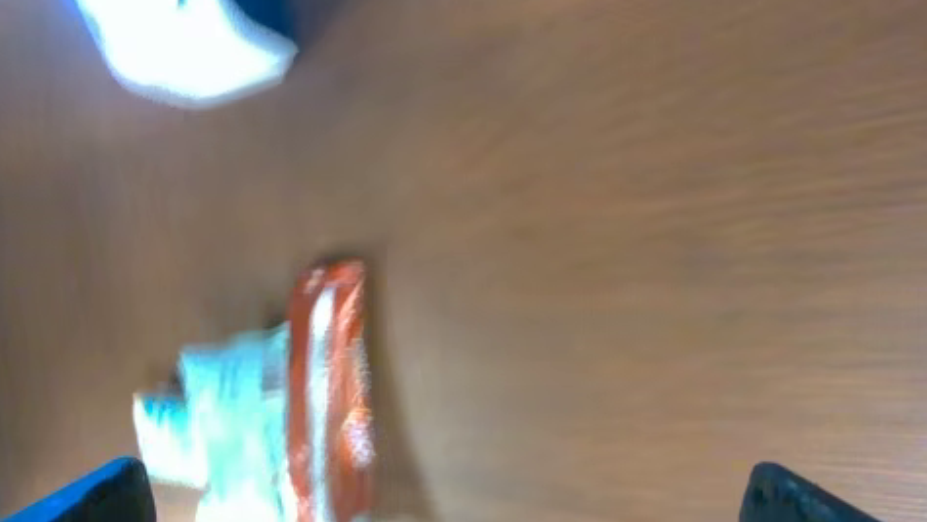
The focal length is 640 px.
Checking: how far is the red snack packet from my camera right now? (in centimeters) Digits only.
36.6
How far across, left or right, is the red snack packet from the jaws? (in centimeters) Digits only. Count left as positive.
6.8
